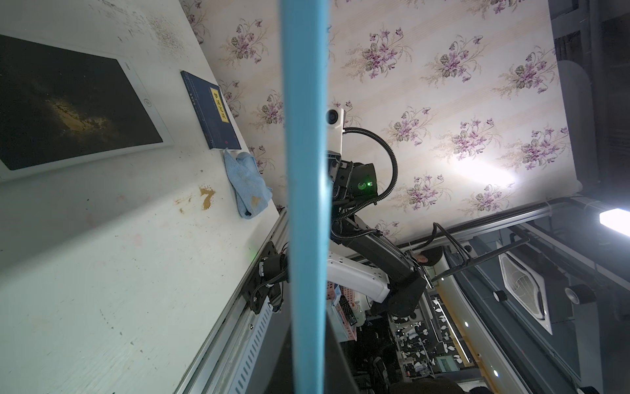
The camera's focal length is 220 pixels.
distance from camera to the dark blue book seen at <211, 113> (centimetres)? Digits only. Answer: 58
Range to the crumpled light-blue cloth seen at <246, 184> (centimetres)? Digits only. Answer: 61
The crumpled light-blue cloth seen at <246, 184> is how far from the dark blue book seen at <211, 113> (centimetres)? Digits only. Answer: 20
